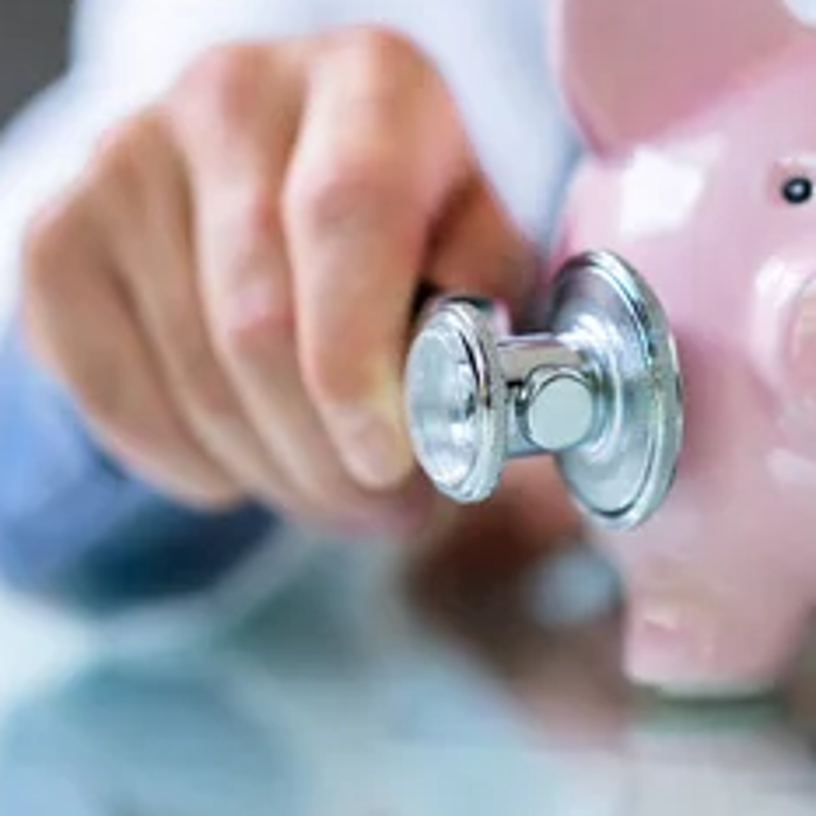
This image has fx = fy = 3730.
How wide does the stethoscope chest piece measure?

4.2 centimeters

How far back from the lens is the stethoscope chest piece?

55.4 centimeters

